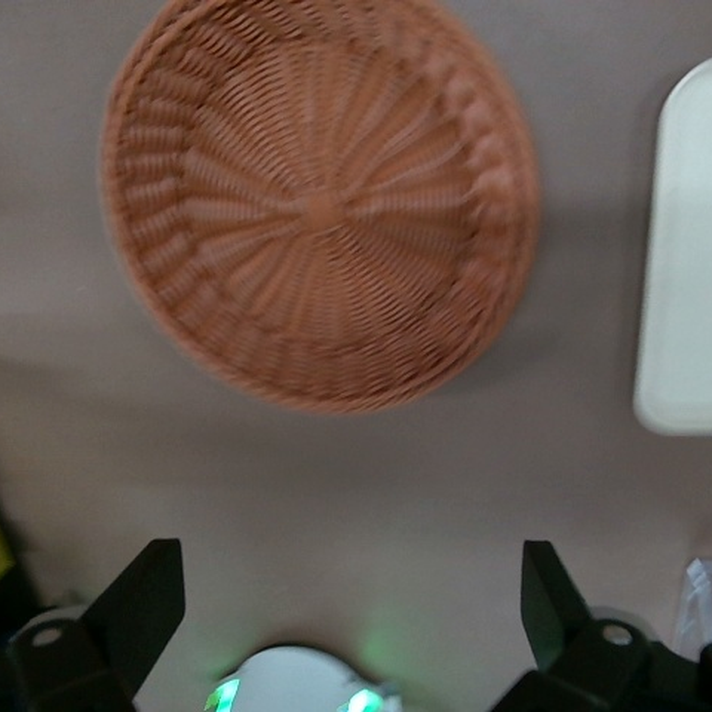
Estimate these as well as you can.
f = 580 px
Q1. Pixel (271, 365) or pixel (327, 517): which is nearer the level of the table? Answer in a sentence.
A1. The one that's lower is pixel (327, 517).

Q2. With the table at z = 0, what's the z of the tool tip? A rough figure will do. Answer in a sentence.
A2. The tool tip's height over the table is 12 inches.

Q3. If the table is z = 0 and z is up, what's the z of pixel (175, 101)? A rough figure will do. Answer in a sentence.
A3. Relative to the table, the height of pixel (175, 101) is 1 inch.

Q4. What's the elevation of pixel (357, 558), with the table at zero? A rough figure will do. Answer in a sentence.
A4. Relative to the table, the height of pixel (357, 558) is 0 inches.

